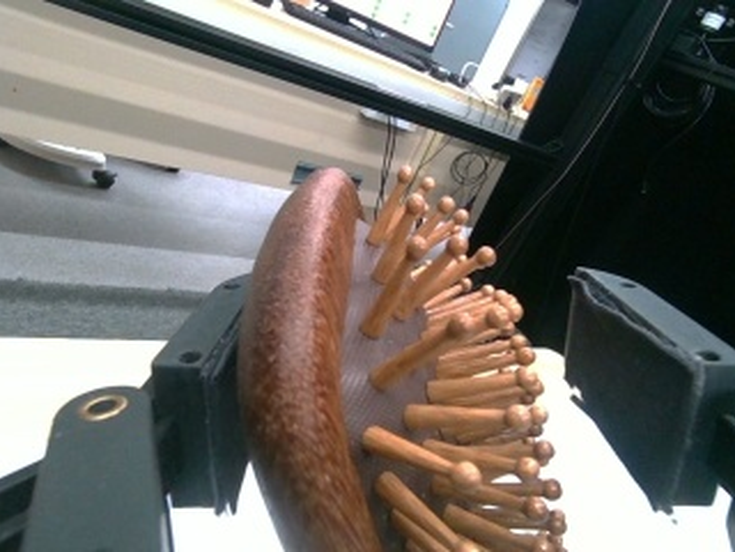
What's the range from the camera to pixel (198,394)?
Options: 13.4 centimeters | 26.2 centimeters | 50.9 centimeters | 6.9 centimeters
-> 6.9 centimeters
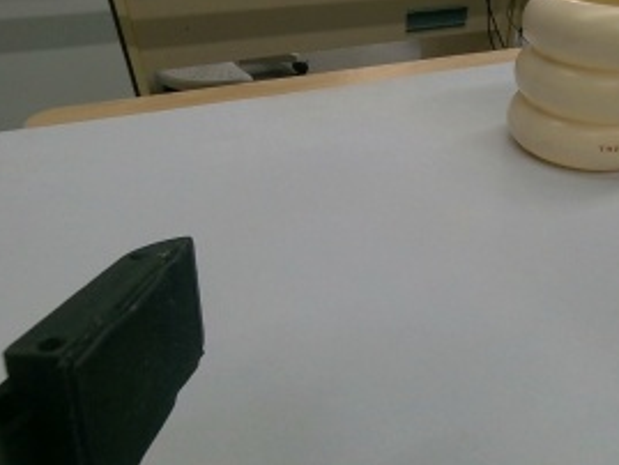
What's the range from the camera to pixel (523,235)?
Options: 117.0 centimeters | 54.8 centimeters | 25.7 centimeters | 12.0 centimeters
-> 25.7 centimeters
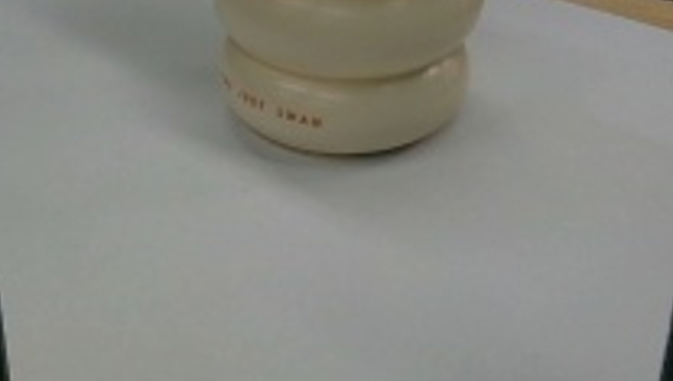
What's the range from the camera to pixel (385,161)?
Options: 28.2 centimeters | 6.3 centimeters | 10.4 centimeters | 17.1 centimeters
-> 28.2 centimeters
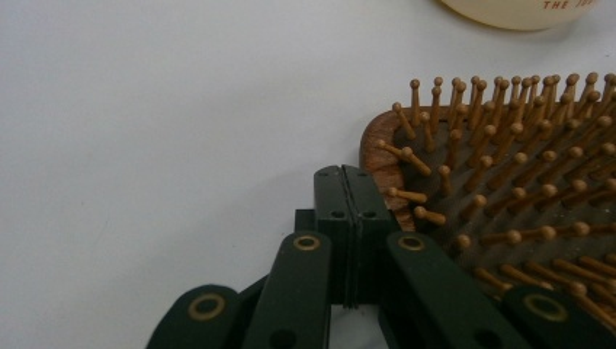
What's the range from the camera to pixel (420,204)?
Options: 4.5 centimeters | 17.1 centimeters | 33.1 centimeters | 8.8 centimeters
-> 8.8 centimeters
